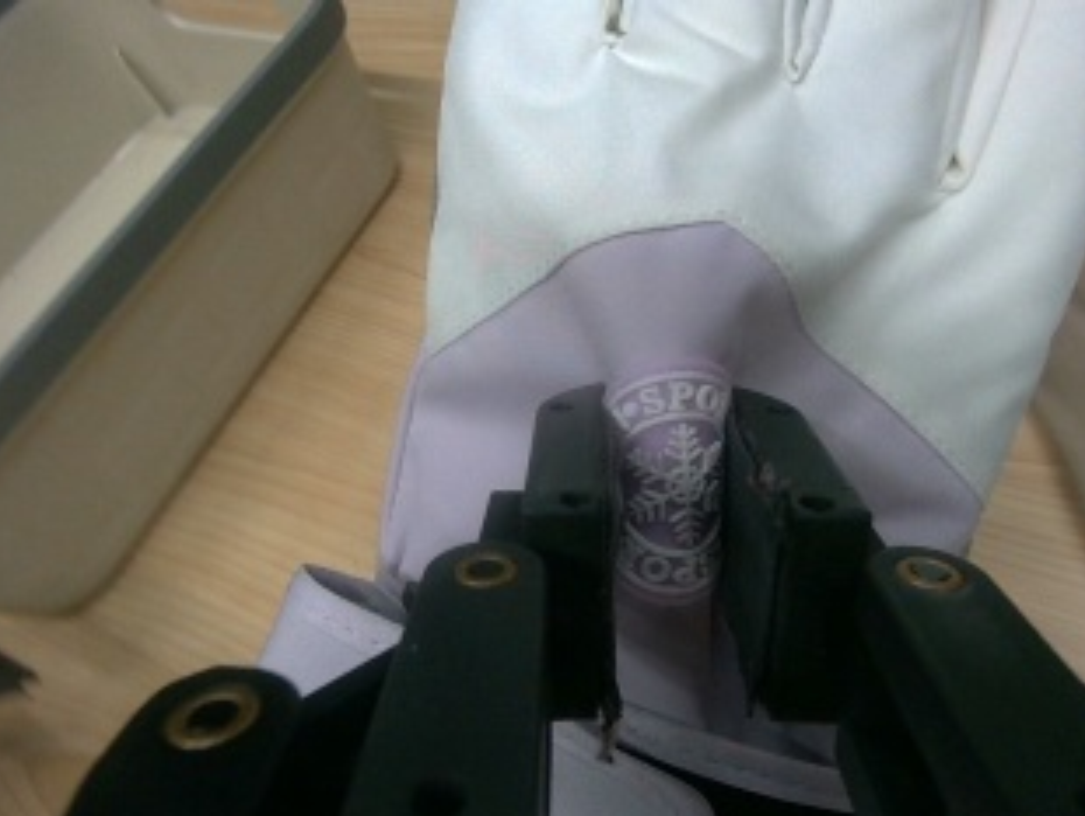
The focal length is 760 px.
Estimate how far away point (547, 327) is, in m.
0.112
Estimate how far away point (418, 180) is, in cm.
35.1
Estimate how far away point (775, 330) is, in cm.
10.8
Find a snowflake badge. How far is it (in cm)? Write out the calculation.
Pixel: (666, 408)
Edges: (668, 372), (668, 600)
Apparent size = 600 − 372 = 228 px
Actual size ≈ 2.9 cm
Depth = focal length × actual size ÷ apparent size = 760 × 2.9 ÷ 228 = 9.7 cm
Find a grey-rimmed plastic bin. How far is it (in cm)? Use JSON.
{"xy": [120, 166], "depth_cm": 40.2}
